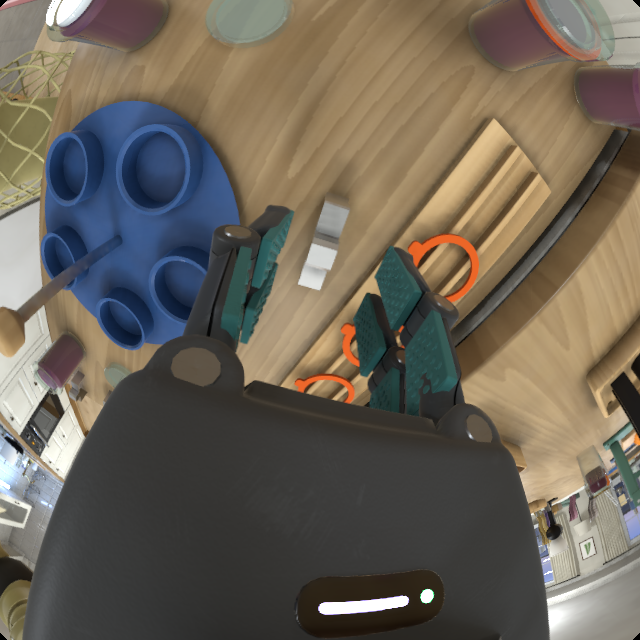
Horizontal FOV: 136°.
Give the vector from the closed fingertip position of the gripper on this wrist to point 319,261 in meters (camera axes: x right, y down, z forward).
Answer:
(-0.003, -0.019, 0.035)

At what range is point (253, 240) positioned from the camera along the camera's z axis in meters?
0.080

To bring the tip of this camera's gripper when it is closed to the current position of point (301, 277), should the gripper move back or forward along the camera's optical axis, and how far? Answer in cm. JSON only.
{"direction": "forward", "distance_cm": 5.7}

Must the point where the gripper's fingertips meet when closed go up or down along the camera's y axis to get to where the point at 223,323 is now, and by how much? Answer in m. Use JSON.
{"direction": "down", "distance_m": 0.018}

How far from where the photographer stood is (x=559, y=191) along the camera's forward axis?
147mm

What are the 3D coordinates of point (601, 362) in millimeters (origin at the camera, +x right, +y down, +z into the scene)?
(329, 50, 188)

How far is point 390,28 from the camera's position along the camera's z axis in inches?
3.78

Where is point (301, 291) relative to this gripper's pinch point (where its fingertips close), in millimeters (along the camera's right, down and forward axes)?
(-18, -6, 92)

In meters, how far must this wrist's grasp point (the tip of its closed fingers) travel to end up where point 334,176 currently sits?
0.089

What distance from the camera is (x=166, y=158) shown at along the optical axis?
148 millimetres

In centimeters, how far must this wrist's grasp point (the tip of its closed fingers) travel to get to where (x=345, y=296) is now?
9.5

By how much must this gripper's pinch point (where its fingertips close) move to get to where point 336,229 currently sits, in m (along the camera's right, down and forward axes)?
(0.008, -0.040, 0.035)

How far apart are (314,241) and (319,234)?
1.1 centimetres

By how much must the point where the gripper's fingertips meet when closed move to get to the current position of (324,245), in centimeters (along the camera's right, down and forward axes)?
(0.0, -2.8, 3.0)

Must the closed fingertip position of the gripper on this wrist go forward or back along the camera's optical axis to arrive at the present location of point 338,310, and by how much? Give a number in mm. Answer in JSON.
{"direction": "forward", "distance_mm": 99}

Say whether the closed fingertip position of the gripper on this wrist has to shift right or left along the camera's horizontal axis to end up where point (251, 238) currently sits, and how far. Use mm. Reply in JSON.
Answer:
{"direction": "left", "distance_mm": 24}

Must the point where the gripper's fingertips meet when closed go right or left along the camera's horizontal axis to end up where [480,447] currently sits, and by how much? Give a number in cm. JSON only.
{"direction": "right", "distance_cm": 2.8}

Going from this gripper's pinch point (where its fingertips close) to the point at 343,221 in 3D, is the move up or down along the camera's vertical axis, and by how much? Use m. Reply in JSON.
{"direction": "up", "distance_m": 0.044}

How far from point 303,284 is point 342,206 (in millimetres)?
61
